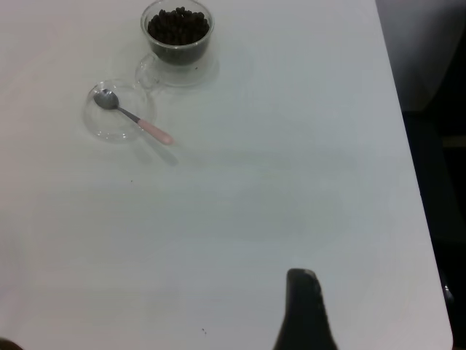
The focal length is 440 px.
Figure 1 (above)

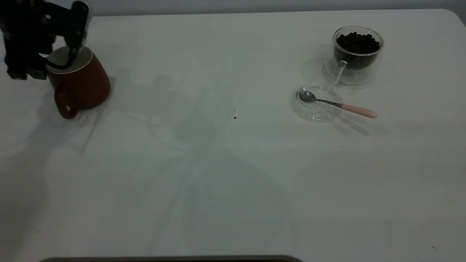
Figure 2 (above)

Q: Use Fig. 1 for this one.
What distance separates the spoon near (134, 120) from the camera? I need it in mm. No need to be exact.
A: 542 mm.
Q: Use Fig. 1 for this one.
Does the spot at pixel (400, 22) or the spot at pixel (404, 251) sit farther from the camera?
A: The spot at pixel (400, 22).
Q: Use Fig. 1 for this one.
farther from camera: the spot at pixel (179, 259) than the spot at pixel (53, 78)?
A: No.
